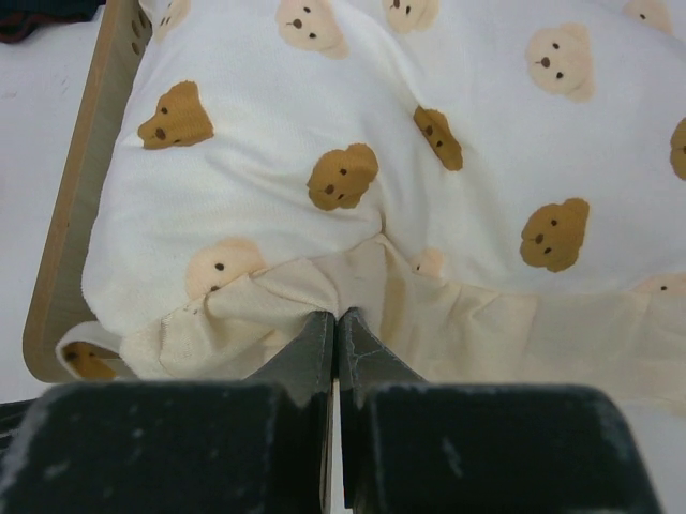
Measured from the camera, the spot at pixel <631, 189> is 20.3 cm away.
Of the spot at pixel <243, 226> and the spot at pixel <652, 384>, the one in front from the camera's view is the spot at pixel <243, 226>.
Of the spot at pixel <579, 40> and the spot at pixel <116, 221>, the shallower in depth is the spot at pixel <116, 221>.
